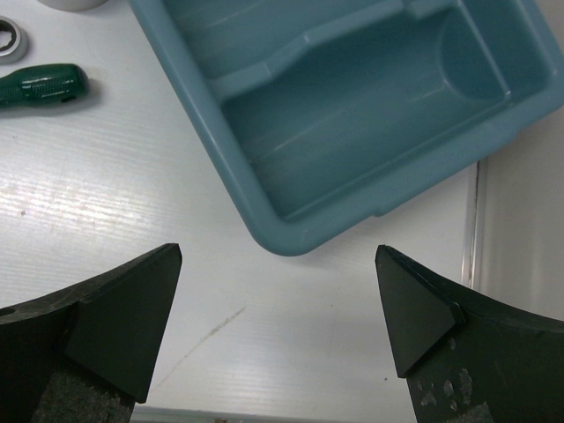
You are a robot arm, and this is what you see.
**Question:** Would the tape roll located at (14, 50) mostly fit inside a crop of the image's right half?
**Answer:** no

**Question:** Sliding the tape roll straight sideways out of the frame, which way is the shorter trip, left or right?
**Answer:** left

